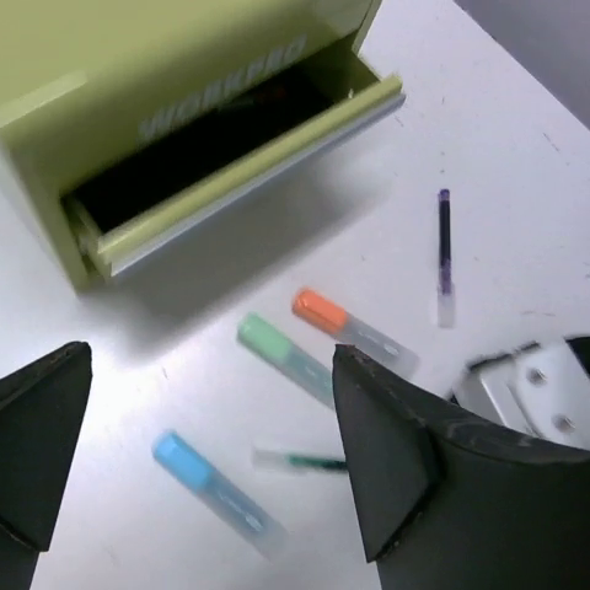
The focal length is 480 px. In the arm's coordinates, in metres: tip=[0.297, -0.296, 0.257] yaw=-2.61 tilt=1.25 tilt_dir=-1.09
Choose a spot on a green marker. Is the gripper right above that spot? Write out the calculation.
Green marker: at (258, 334)
Spot straight below the gripper: (173, 430)
Gap right in the picture ≈ 0.065 m
Gap up in the picture ≈ 0.075 m
Picture right, in the arm's axes = (cos(yaw), sin(yaw)) = (cos(-2.61), sin(-2.61)) = (-0.862, -0.507)
Picture up, in the arm's axes = (-sin(yaw), cos(yaw)) = (0.507, -0.862)
Move = gap right × picture right + gap up × picture up = 0.065 × (-0.862, -0.507) + 0.075 × (0.507, -0.862) = (-0.018, -0.098) m
New position = tip + move = (0.297, -0.296) + (-0.018, -0.098) = (0.279, -0.394) m
Length of the move = √((-0.018)² + (-0.098)²) = 0.100 m
Lined up (within 0.02 m)? 0.100 ≥ 0.02, so no
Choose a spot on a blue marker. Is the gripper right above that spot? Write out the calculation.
Blue marker: at (184, 464)
Spot straight below the gripper: (173, 430)
Gap right in the picture ≈ 0.009 m
Gap up in the picture ≈ -0.025 m
Picture right, in the arm's axes = (cos(yaw), sin(yaw)) = (cos(-2.61), sin(-2.61)) = (-0.862, -0.507)
Picture up, in the arm's axes = (-sin(yaw), cos(yaw)) = (0.507, -0.862)
Move = gap right × picture right + gap up × picture up = 0.009 × (-0.862, -0.507) + (-0.025) × (0.507, -0.862) = (-0.020, 0.017) m
New position = tip + move = (0.297, -0.296) + (-0.020, 0.017) = (0.277, -0.279) m
Length of the move = √((-0.020)² + 0.017²) = 0.026 m
Lined up (within 0.02 m)? 0.026 ≥ 0.02, so no
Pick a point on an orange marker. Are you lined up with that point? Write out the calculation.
Orange marker: at (314, 307)
Spot straight below the gripper: (173, 430)
Gap right in the picture ≈ 0.113 m
Gap up in the picture ≈ 0.101 m
Picture right, in the arm's axes = (cos(yaw), sin(yaw)) = (cos(-2.61), sin(-2.61)) = (-0.862, -0.507)
Picture up, in the arm's axes = (-sin(yaw), cos(yaw)) = (0.507, -0.862)
Move = gap right × picture right + gap up × picture up = 0.113 × (-0.862, -0.507) + 0.101 × (0.507, -0.862) = (-0.046, -0.144) m
New position = tip + move = (0.297, -0.296) + (-0.046, -0.144) = (0.251, -0.440) m
Length of the move = √((-0.046)² + (-0.144)²) = 0.151 m
Lined up (within 0.02 m)? 0.151 ≥ 0.02, so no
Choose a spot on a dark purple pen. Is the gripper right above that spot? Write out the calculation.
Dark purple pen: at (445, 226)
Spot straight below the gripper: (173, 430)
Gap right in the picture ≈ 0.251 m
Gap up in the picture ≈ 0.192 m
Picture right, in the arm's axes = (cos(yaw), sin(yaw)) = (cos(-2.61), sin(-2.61)) = (-0.862, -0.507)
Picture up, in the arm's axes = (-sin(yaw), cos(yaw)) = (0.507, -0.862)
Move = gap right × picture right + gap up × picture up = 0.251 × (-0.862, -0.507) + 0.192 × (0.507, -0.862) = (-0.119, -0.293) m
New position = tip + move = (0.297, -0.296) + (-0.119, -0.293) = (0.178, -0.589) m
Length of the move = √((-0.119)² + (-0.293)²) = 0.316 m
Lined up (within 0.02 m)? 0.316 ≥ 0.02, so no
